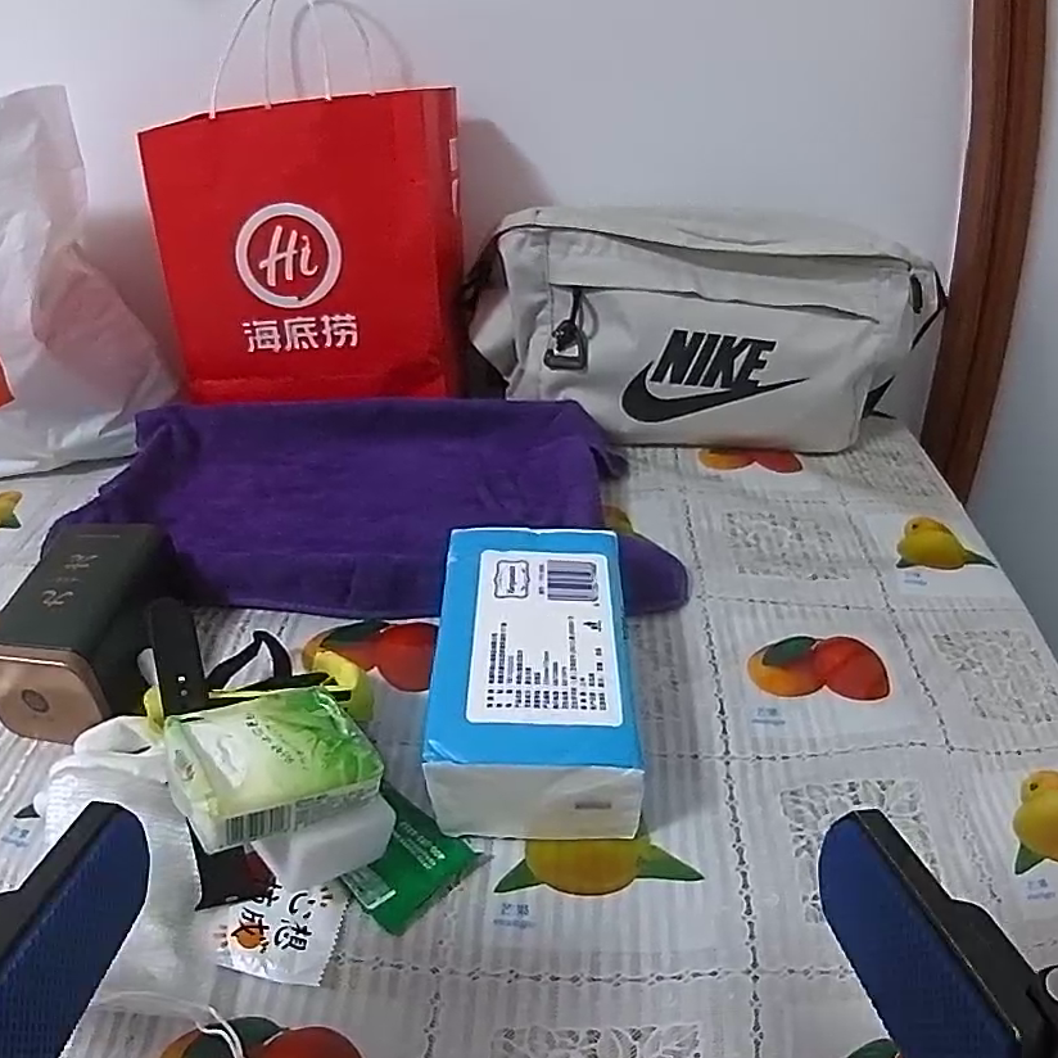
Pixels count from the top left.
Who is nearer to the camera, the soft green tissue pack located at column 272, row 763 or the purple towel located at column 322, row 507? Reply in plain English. The nearer to the camera, of the soft green tissue pack located at column 272, row 763 and the purple towel located at column 322, row 507, is the soft green tissue pack.
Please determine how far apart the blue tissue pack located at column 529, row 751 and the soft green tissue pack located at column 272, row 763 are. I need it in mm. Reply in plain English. A straight line from the blue tissue pack located at column 529, row 751 to the soft green tissue pack located at column 272, row 763 would be 100 millimetres long.
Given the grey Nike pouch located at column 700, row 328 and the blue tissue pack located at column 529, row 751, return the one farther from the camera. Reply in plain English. Checking the grey Nike pouch located at column 700, row 328 against the blue tissue pack located at column 529, row 751, the farther from the camera turns out to be the grey Nike pouch.
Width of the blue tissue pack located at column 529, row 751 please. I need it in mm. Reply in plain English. The width across the blue tissue pack located at column 529, row 751 works out to 87 millimetres.
